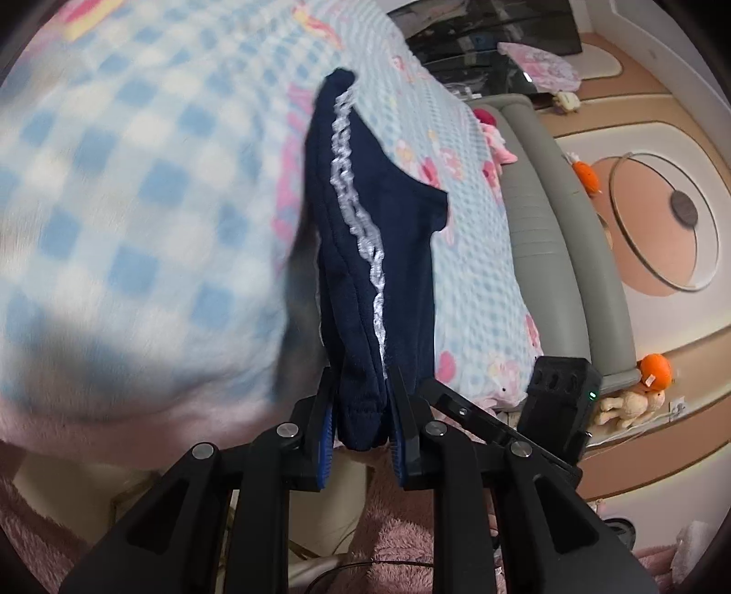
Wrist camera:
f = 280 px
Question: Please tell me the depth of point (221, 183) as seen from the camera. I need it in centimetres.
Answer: Roughly 8.8 centimetres from the viewpoint.

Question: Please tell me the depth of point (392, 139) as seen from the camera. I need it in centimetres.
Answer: Roughly 34.4 centimetres from the viewpoint.

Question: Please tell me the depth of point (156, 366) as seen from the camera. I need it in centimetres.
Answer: Roughly 6.9 centimetres from the viewpoint.

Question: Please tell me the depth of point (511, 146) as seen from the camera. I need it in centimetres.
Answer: Roughly 102.8 centimetres from the viewpoint.

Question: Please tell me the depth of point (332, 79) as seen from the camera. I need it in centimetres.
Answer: Roughly 18.8 centimetres from the viewpoint.

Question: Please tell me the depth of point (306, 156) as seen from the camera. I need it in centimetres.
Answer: Roughly 14.4 centimetres from the viewpoint.

